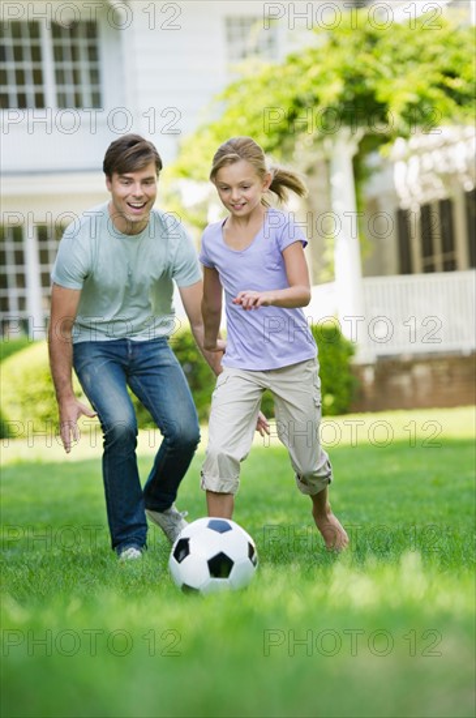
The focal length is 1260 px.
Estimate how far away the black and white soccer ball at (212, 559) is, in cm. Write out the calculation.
Edge pixels: (169, 555), (258, 555)
Physical size ≈ 32.1 cm
Size in the image = 258 − 169 = 89 px
Distance = focal length × physical size / size in the image = 1260 × 32.1 / 89 = 454.4 cm
